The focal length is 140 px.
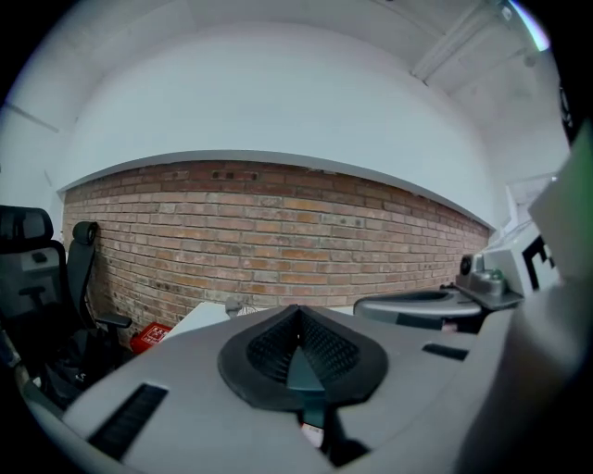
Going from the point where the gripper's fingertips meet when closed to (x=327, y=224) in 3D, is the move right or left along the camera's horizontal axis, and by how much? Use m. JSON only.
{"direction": "right", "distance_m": 0.142}

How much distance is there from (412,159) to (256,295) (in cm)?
108.3

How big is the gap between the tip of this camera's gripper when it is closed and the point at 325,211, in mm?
593

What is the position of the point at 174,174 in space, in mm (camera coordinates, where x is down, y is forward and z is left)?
(-329, 561, 639)

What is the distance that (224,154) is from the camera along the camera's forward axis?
50.0cm

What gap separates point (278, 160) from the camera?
557 mm

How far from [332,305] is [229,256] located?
22.17 inches

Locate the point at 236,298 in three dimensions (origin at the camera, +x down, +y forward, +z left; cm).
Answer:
(29.8, 61.3, 28.7)

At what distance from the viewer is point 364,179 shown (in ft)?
2.24

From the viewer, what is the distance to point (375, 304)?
3.96 inches

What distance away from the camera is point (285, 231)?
0.64 metres

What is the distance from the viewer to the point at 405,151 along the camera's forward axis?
0.56 m

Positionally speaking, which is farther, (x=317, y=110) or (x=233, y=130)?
(x=317, y=110)

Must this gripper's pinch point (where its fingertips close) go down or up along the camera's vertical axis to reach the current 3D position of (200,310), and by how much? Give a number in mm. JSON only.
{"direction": "down", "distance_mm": 274}

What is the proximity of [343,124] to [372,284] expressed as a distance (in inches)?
32.56

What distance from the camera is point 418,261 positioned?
75.3 cm

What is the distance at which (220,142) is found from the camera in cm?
45.9

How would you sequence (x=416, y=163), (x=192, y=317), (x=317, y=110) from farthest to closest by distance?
(x=416, y=163) > (x=317, y=110) > (x=192, y=317)

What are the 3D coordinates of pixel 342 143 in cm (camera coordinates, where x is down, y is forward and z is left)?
(-40.0, 52.0, -19.7)

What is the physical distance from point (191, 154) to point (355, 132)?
0.73m

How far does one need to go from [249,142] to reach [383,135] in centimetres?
63.7

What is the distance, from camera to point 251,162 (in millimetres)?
610

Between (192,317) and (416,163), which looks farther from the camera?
(416,163)

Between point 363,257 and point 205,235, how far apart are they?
2.617 ft

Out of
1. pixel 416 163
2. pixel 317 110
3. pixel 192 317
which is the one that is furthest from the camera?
pixel 416 163

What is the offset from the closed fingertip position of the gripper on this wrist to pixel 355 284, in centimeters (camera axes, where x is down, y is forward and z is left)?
(20.0, 57.7, -30.4)

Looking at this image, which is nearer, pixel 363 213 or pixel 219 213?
pixel 219 213
